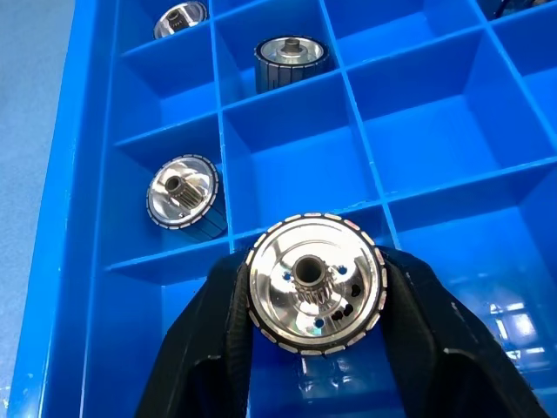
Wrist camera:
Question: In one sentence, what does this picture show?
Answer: It shows a black two-fingered gripper holding a shiny cylindrical metal part above a blue compartmented tray that contains a few similar parts.

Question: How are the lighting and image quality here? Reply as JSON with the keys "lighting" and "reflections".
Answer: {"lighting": "bright", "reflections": "visible on the metal parts and the glossy tray"}

Question: depth from camera for the shiny roller at (314,283)
(in cm) Round it. Answer in JSON.
Answer: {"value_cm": 9}

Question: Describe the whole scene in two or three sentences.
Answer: A black gripper holds a round, shiny metal part with a hollow shaft in its center over a blue tray divided into compartments. Similar metal cylinders with dark ridged sides sit in some of the other compartments, while many compartments are empty. A strip of pale blue-grey surface shows along the left side.

